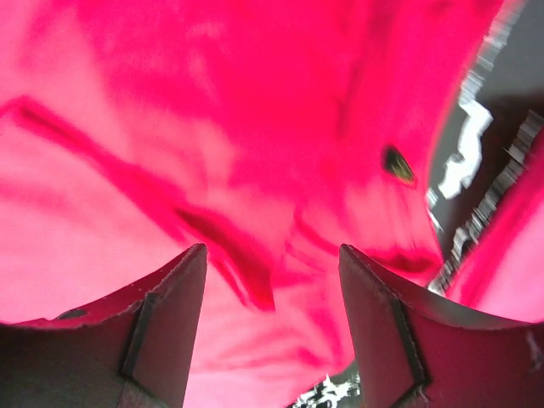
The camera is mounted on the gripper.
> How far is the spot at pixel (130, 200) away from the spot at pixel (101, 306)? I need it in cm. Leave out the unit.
10.1
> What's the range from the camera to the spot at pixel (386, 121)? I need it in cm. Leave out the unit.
15.7
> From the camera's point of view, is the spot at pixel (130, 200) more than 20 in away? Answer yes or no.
No
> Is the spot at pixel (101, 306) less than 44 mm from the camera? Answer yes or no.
No
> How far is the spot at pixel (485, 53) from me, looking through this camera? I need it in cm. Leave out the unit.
14.3
